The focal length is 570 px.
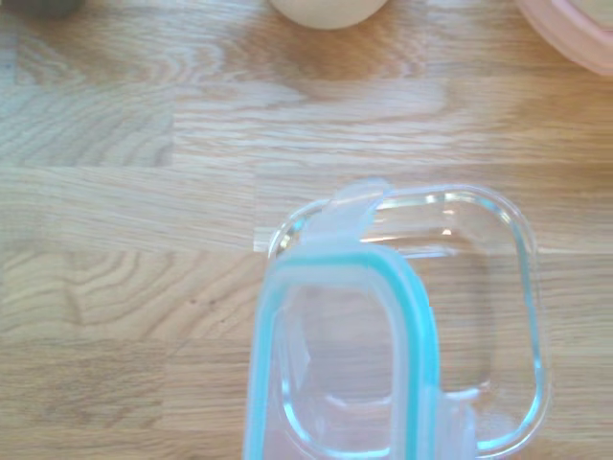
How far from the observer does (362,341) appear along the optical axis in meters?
0.326

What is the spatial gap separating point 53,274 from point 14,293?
0.084ft

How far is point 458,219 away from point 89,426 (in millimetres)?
242

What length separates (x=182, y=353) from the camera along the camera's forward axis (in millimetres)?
333

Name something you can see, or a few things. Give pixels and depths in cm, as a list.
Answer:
- container (498, 307): 32.2 cm
- lid (344, 360): 32.8 cm

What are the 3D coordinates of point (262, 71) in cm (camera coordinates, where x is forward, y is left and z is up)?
(34.4, 3.1, 9.7)

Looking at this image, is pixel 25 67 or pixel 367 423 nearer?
pixel 367 423

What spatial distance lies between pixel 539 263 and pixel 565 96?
0.317 ft

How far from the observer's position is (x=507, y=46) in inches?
13.19

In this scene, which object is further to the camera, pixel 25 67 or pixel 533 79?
pixel 25 67

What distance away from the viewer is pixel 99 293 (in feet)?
1.114

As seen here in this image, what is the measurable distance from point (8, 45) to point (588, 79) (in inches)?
13.69

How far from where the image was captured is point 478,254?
325 mm

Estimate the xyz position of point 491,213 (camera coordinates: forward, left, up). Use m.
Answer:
(0.327, -0.101, 0.012)

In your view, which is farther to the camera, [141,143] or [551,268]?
[141,143]

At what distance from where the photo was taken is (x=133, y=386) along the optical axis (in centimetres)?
33.3

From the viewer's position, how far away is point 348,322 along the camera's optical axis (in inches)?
12.93

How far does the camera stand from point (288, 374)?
33.5 centimetres
